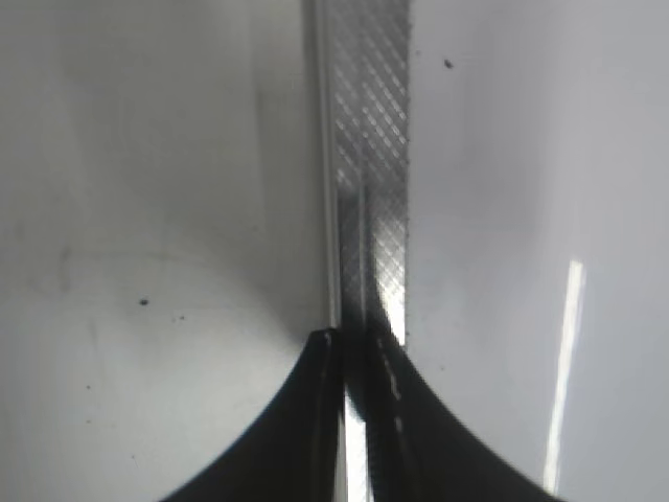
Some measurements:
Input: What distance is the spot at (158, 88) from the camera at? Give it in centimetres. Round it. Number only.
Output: 10
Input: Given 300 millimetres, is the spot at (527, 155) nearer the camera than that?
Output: Yep
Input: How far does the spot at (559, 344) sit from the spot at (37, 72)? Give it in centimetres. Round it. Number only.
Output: 13
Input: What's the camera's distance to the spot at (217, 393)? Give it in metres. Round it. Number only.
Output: 0.12
